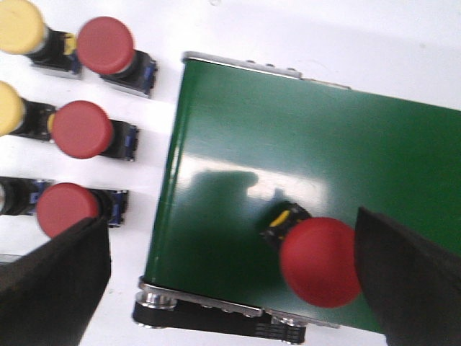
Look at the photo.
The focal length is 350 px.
Is the red button at (104, 40) narrow enough to fit in the gripper, which opens to 1.6cm? -> No.
To reach the red button at (104, 40), which way would the yellow button at (11, 106) need to slide across the image, right or left? -> Right.
Judging by the image, which way, down or up, should the red button at (104, 40) go to reach the yellow button at (11, 106)? -> Down.
